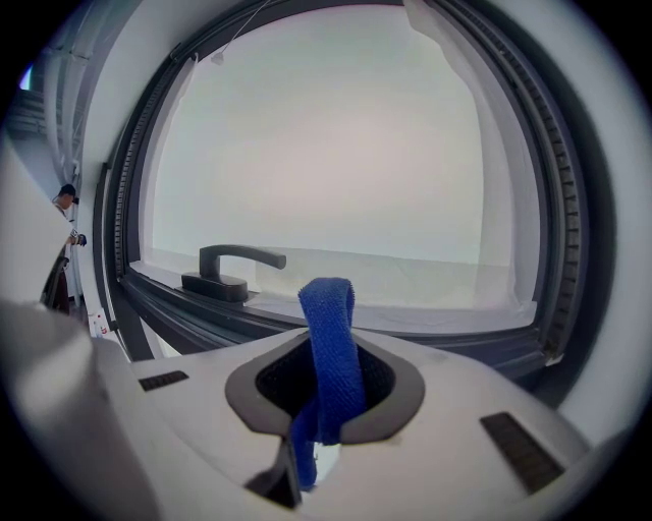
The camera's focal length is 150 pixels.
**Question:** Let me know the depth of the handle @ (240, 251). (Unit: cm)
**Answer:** 15.0 centimeters.

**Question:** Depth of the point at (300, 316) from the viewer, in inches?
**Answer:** 5.5 inches.

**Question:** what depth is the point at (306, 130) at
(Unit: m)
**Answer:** 0.157 meters.

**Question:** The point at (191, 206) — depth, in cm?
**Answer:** 21.0 centimeters.

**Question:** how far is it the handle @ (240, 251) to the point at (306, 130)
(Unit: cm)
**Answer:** 16.3 centimeters.

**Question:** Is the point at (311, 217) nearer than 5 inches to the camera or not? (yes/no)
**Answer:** No.

